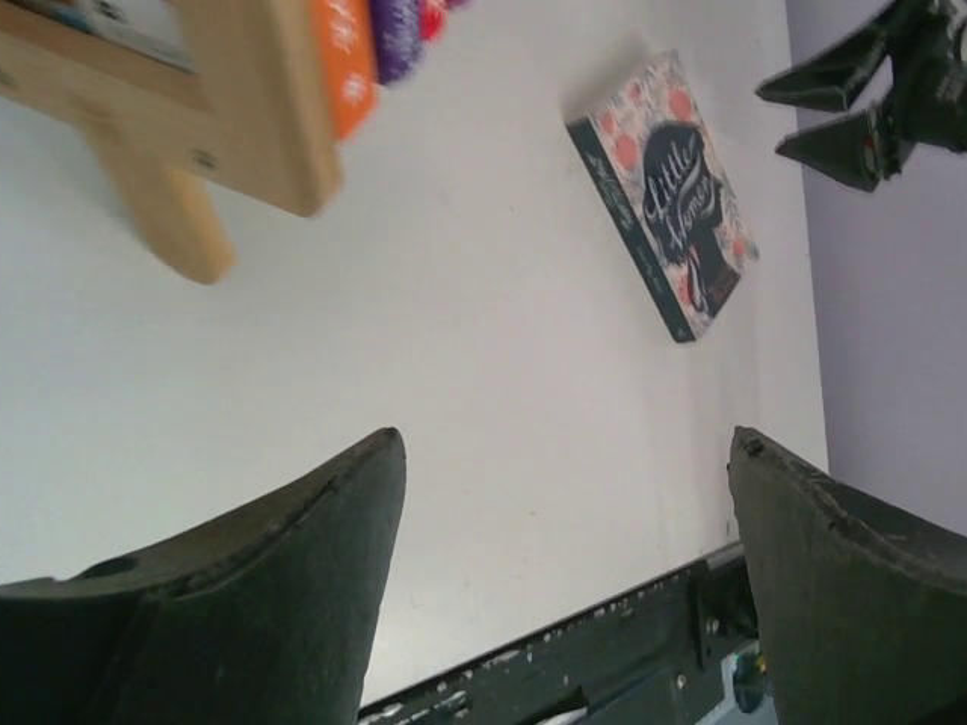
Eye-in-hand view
**remaining TCP advance to the orange book at <345, 29>? Reply in plain English.**
The remaining forward travel before the fingers are even with the orange book at <345, 29> is 9.3 cm.

**From the wrist camera, does the orange book at <345, 29> show up left or right of the gripper? Reply in plain English.**
Measured against the claw, the orange book at <345, 29> lies left.

